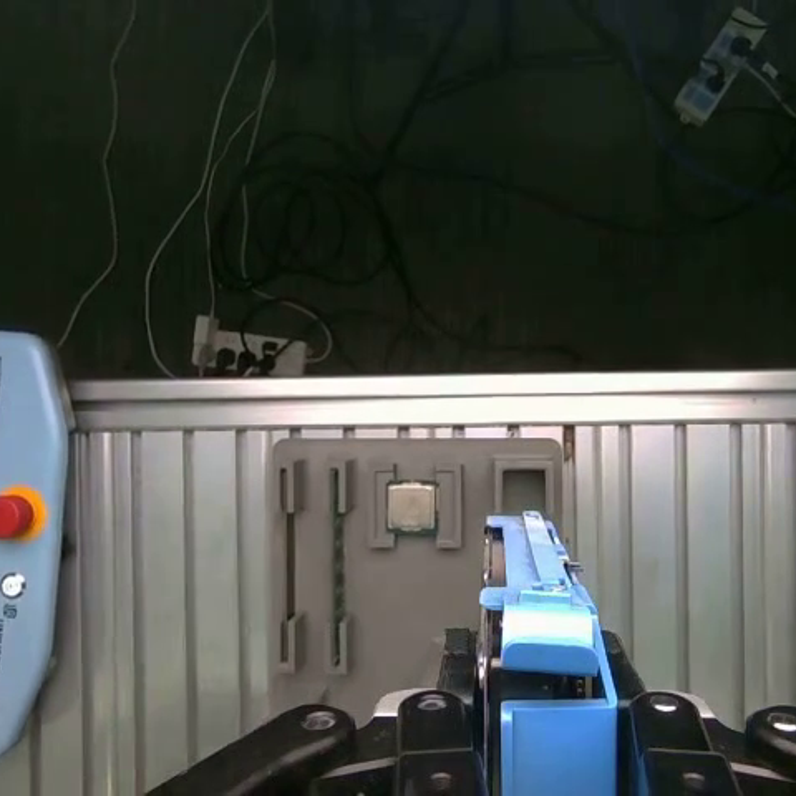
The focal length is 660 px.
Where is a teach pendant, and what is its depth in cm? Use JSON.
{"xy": [4, 566], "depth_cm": 44.7}
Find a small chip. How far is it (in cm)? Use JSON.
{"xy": [412, 503], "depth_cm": 45.6}
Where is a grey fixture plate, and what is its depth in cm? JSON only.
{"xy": [362, 649], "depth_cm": 46.7}
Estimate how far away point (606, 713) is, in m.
0.12
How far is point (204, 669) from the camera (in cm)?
48.0
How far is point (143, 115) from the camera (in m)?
1.33
